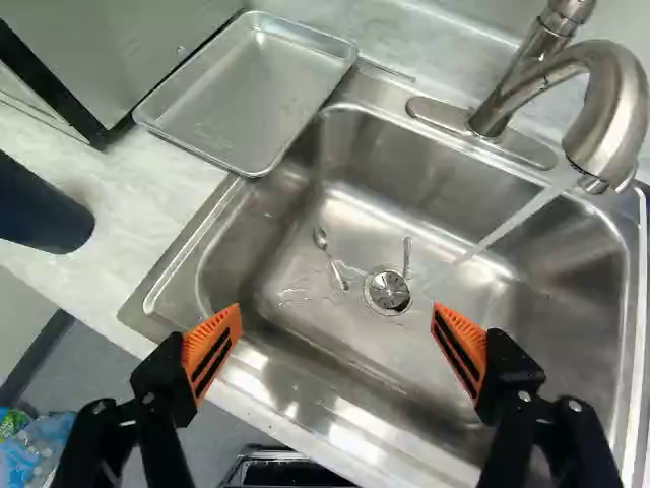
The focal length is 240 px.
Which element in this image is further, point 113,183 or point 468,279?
point 468,279

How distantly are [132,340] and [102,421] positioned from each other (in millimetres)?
239

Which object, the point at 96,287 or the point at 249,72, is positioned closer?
the point at 96,287

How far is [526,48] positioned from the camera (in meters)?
0.283

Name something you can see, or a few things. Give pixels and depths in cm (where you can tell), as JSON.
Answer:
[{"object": "shallow metal tray", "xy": [245, 92], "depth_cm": 41.0}, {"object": "spoon", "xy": [330, 257], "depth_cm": 54.4}, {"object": "drain", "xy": [388, 291], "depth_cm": 53.7}, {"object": "faucet", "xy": [609, 113]}, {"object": "metal sink", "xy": [376, 218], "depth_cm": 56.7}]

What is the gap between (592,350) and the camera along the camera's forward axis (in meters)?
0.332

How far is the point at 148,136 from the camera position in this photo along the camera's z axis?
36.8 centimetres

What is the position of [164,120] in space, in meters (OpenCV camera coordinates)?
(-0.266, -0.208, 0.374)

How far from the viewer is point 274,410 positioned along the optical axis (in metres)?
0.263

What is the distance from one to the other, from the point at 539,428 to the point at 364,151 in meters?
0.467

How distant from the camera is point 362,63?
0.448 metres

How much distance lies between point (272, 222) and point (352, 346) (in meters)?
0.288

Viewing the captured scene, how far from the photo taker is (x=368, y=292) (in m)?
0.530

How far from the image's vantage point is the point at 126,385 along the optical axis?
98.0 cm

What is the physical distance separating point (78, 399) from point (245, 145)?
4.324 feet

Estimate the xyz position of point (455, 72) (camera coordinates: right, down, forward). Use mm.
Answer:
(210, -315, 415)

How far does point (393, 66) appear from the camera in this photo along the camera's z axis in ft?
1.465

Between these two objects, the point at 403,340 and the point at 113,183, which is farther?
the point at 403,340
